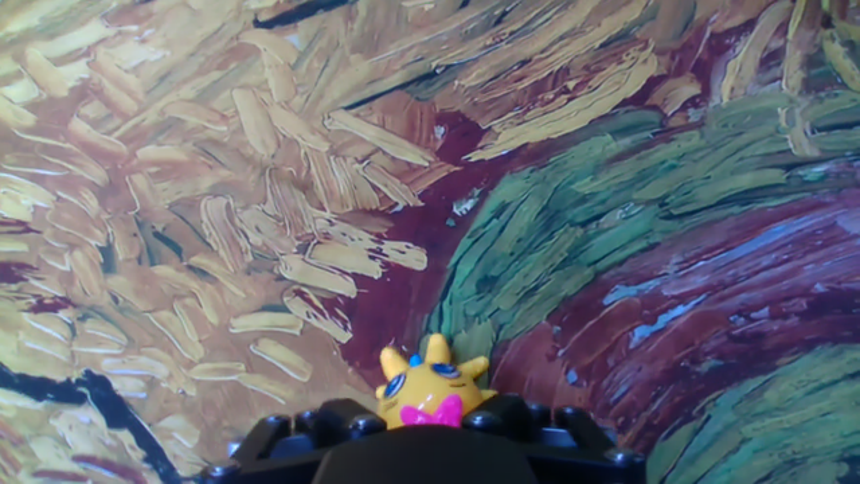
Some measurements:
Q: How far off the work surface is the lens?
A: The camera is at 11.7 inches.
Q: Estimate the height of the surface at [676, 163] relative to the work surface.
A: It's 0.0 inches up.
